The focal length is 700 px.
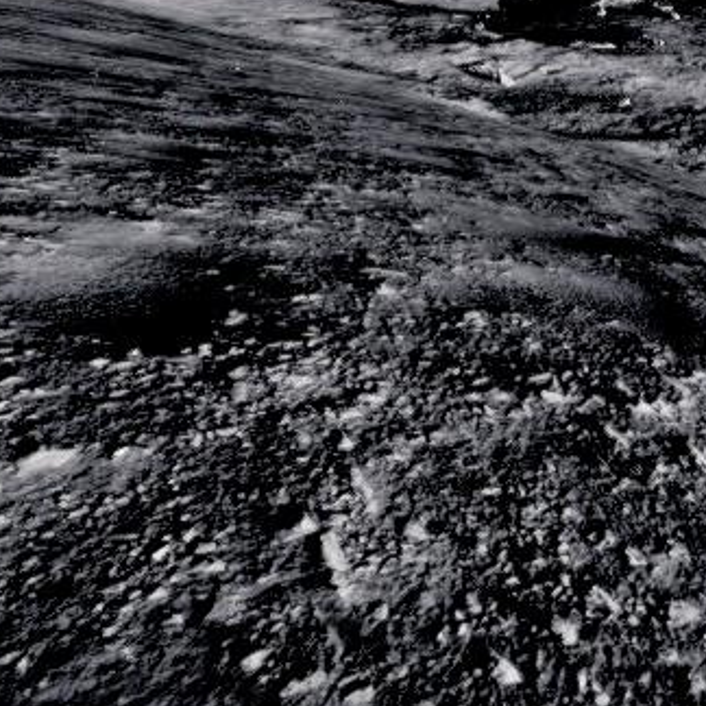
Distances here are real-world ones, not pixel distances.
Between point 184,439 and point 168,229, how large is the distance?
5.13 feet

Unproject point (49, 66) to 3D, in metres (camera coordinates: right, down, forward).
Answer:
(-2.95, -2.86, 7.50)

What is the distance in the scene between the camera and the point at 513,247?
3.85m

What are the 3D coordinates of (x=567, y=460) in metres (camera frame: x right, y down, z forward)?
(0.52, 0.26, 1.61)

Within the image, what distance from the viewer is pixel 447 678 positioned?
0.95 metres

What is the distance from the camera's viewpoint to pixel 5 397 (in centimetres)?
148

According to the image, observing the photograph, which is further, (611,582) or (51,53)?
(51,53)

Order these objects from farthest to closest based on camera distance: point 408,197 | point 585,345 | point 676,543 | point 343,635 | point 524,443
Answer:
point 408,197, point 585,345, point 524,443, point 676,543, point 343,635

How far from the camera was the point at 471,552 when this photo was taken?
1.23 meters

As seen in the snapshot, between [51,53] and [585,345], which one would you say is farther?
[51,53]

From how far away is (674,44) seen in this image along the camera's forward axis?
4089 centimetres

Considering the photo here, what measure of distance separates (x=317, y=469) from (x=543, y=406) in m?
0.77

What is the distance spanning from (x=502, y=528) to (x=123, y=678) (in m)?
0.70

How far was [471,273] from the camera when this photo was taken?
311 centimetres

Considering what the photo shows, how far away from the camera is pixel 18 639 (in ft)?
3.06

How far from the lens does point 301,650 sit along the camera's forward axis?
0.97m

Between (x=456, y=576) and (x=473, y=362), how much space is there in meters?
1.02

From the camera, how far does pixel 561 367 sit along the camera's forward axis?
2.19 metres

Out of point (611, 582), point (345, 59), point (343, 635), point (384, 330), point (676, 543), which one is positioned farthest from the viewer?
point (345, 59)

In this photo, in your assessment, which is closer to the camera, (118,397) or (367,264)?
(118,397)

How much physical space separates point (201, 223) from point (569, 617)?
2.34 meters

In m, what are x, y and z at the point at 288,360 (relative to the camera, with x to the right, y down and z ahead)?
(-0.15, 0.02, 1.87)

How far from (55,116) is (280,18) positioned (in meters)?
28.0
